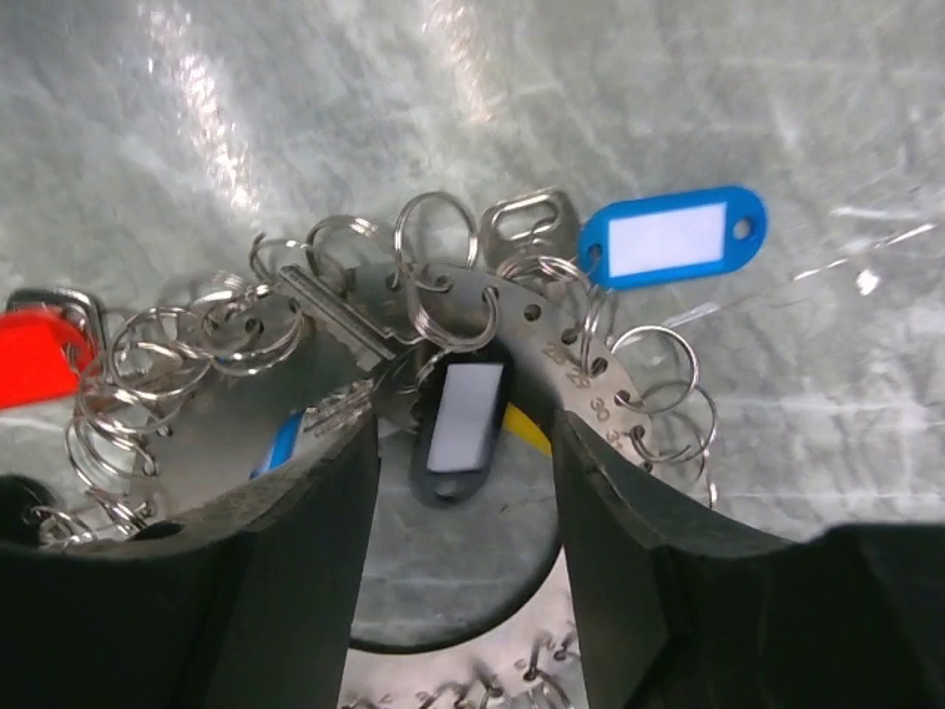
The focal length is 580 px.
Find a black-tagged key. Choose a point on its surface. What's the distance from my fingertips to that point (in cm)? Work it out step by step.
Where the fingertips would meet: pixel (462, 423), depth ~ 14.9 cm
Black-tagged key: pixel (464, 398), depth ~ 14.1 cm
Ahead = object depth - fingertip depth = 14.1 - 14.9 = -0.8 cm
Right of the fingertips ~ 0.1 cm
Down from the fingertips ~ -0.7 cm
Straight-line distance = sqrt(ahead**2 + right**2 + down**2) = sqrt((-0.8)**2 + 0.1**2 + (-0.7)**2) = 1.1 cm
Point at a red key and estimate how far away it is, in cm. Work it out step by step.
Pixel: (37, 372)
Edges: (47, 309), (47, 399)
Apparent span = 399 - 309 = 90 px
Physical span ~ 2.2 cm
Distance from the camera = focal length * physical span / apparent span = 580 * 2.2 / 90 = 14.2 cm
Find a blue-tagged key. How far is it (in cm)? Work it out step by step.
Pixel: (703, 232)
Edges: (579, 252), (767, 224)
Apparent span = sqrt((767 - 579)**2 + (252 - 224)**2) = 190 px
Physical span ~ 4.7 cm
Distance from the camera = focal length * physical span / apparent span = 580 * 4.7 / 190 = 14.3 cm
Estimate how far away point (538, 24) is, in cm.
13.2
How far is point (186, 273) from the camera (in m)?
0.138
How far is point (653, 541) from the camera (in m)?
0.068
